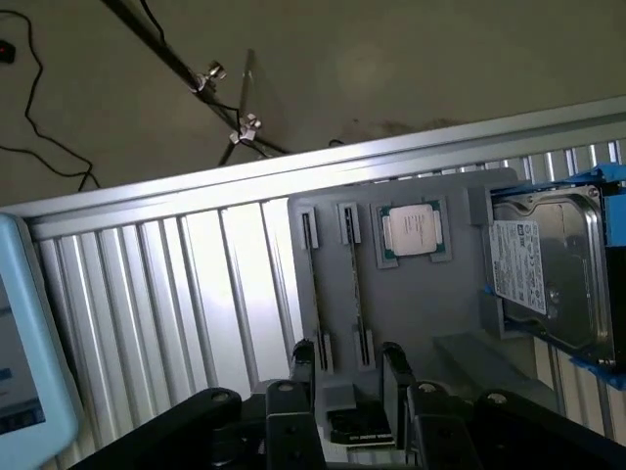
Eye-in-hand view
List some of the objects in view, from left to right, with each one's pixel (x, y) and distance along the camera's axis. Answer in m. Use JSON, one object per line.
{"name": "light blue framed device", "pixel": [41, 410], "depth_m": 0.323}
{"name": "gray plastic tray", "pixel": [411, 303], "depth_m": 0.343}
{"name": "silver hard drive", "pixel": [547, 258], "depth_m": 0.237}

